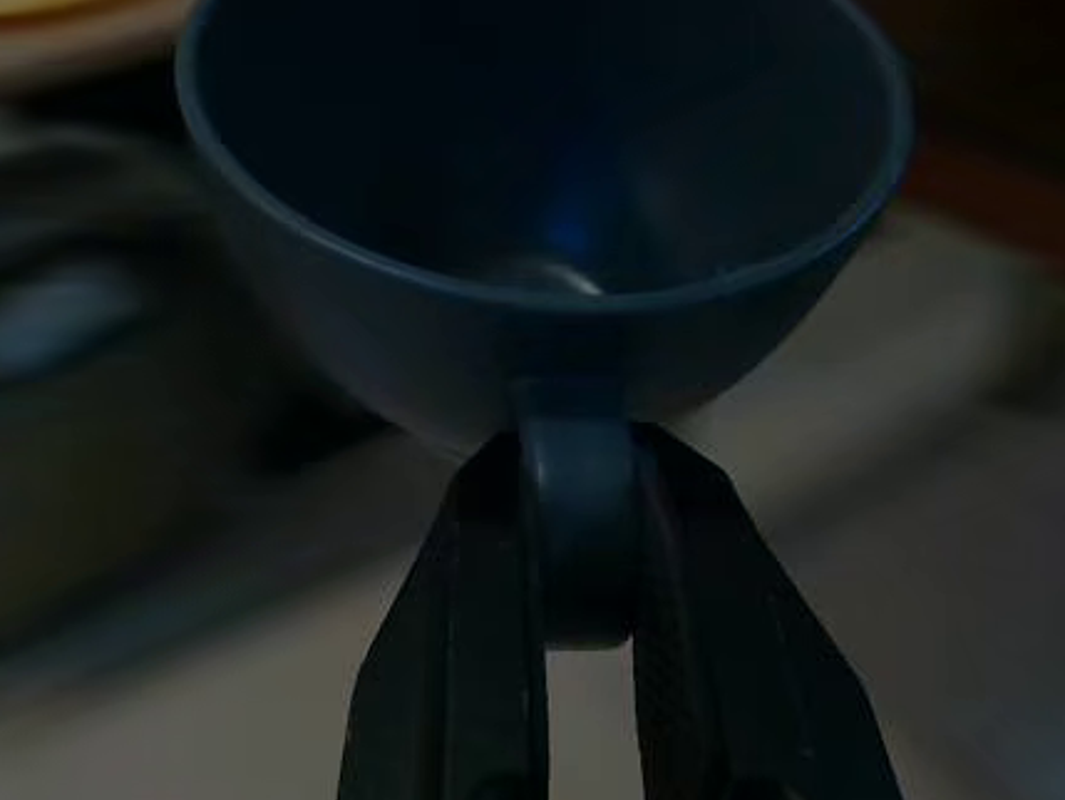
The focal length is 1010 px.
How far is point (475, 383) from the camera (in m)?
0.11
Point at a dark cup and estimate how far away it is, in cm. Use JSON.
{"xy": [539, 142], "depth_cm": 17.5}
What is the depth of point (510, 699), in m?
0.07
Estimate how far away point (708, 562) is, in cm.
8.4
